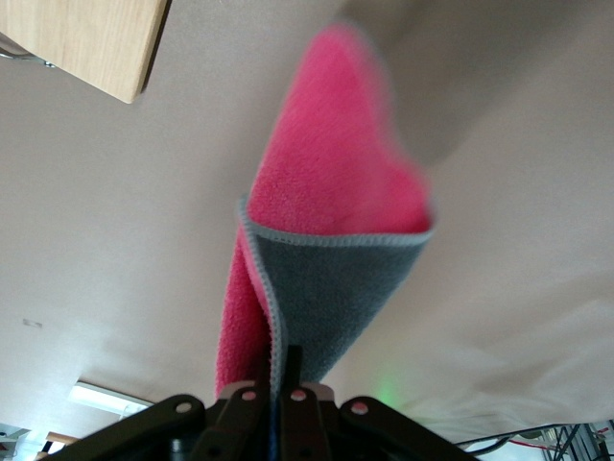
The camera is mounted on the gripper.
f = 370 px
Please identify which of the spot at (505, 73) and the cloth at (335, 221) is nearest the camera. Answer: It looks like the cloth at (335, 221) is nearer.
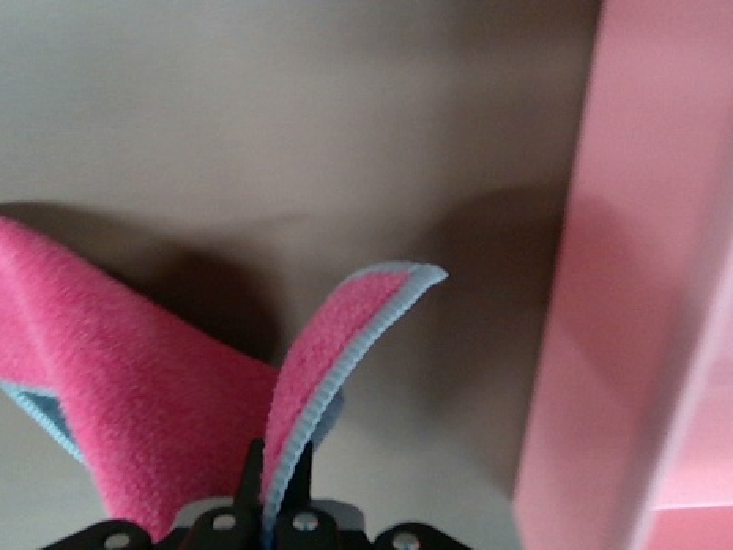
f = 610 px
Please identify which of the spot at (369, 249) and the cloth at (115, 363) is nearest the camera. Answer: It looks like the cloth at (115, 363) is nearer.
